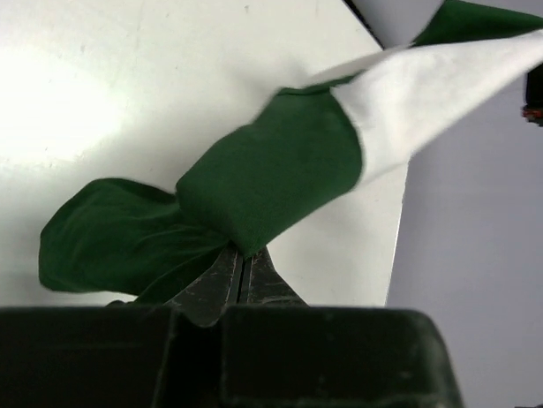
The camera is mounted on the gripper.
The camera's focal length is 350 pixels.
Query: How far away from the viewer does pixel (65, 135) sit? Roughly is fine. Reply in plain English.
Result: The depth of pixel (65, 135) is 14 in.
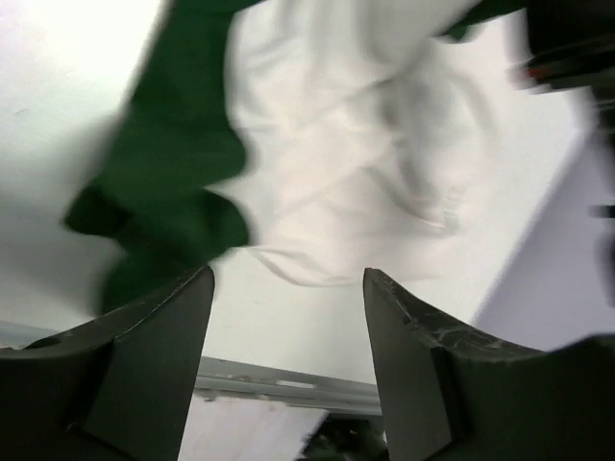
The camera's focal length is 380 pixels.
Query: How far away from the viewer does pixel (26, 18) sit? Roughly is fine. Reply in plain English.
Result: The depth of pixel (26, 18) is 8 in.
